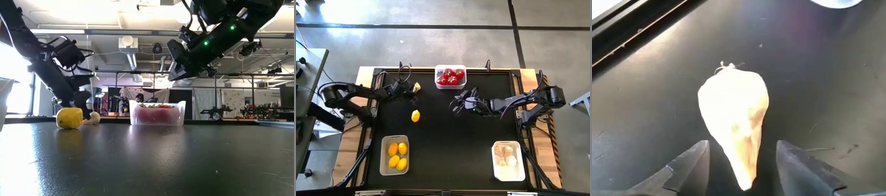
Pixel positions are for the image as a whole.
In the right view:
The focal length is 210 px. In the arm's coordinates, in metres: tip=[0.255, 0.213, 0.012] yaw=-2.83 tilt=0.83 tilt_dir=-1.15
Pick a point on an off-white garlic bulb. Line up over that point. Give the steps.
Off-white garlic bulb: pixel (735, 114)
Spot straight below the gripper: (745, 151)
Offset right in the picture ~ -0.004 m
Offset up in the picture ~ 0.012 m
Picture right, in the arm's axes = (cos(yaw), sin(yaw)) = (cos(-2.83), sin(-2.83)) = (-0.952, -0.307)
Picture up, in the arm's axes = (-sin(yaw), cos(yaw)) = (0.307, -0.952)
Move = offset right * picture right + offset up * picture up = -0.004 * (-0.952, -0.307) + 0.012 * (0.307, -0.952) = (0.007, -0.010) m
Target = tip + move = (0.255, 0.213) + (0.007, -0.010) = (0.262, 0.203) m
Length of the move = sqrt(0.007**2 + (-0.010)**2) = 0.012 m
Lined up before the move (within 0.02 m)? 0.012 < 0.02, so yes
